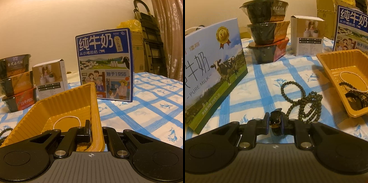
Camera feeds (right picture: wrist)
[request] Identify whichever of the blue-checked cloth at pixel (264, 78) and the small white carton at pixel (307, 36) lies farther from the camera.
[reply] the small white carton
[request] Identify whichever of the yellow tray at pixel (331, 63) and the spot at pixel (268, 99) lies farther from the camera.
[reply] the yellow tray at pixel (331, 63)
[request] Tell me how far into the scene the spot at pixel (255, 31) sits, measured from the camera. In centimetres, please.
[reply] 32.6 centimetres
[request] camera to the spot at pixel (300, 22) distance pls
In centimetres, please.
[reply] 35.4 centimetres
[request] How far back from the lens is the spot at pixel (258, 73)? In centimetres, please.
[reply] 36.0 centimetres
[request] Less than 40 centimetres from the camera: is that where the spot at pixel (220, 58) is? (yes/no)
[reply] yes
